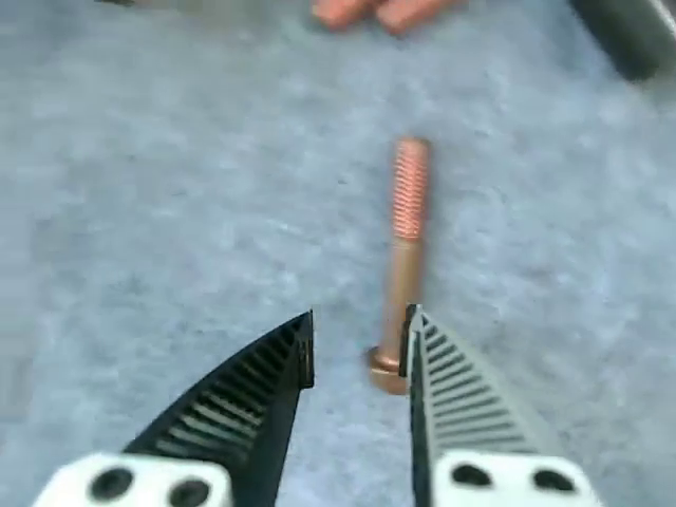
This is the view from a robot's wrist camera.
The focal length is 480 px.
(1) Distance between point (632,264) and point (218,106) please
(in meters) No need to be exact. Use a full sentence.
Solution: Measured point to point, point (632,264) and point (218,106) are 0.12 m apart.
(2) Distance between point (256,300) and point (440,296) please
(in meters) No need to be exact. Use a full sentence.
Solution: Measured point to point, point (256,300) and point (440,296) are 0.06 m apart.
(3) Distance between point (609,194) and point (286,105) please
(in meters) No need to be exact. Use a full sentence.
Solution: Measured point to point, point (609,194) and point (286,105) are 0.09 m apart.
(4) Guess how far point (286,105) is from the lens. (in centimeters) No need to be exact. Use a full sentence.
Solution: Measured from the camera, point (286,105) is 13 cm away.
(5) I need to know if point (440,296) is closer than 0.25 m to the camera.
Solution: yes
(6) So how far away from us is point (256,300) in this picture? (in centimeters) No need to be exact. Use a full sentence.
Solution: The camera is separated from point (256,300) by 16 cm.
